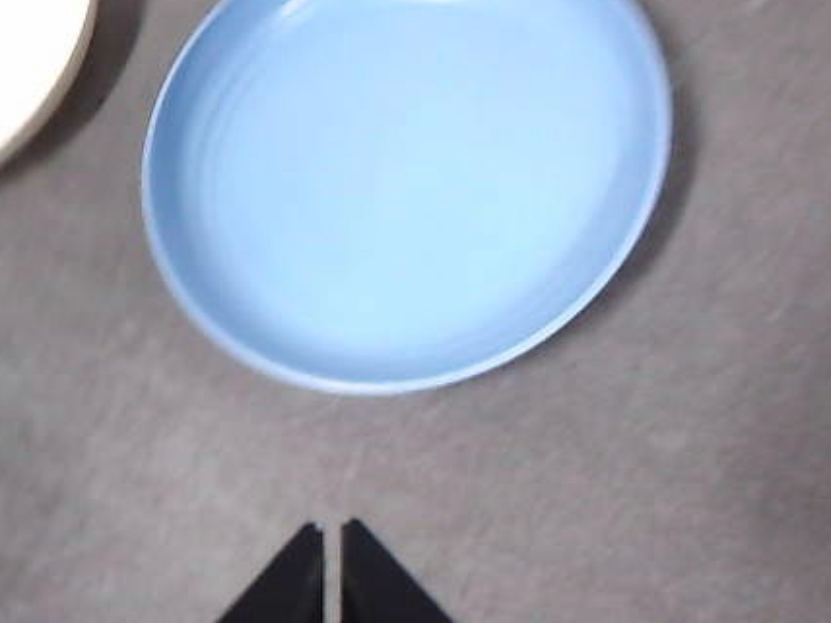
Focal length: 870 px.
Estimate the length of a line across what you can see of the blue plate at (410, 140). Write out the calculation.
Physical size ≈ 19.8 cm
Edges: (170, 284), (644, 18)
Size in the image = √((644 - 170)² + (284 - 18)²) = 544 px
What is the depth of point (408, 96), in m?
0.357
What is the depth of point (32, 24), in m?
0.417
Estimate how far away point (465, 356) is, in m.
0.313
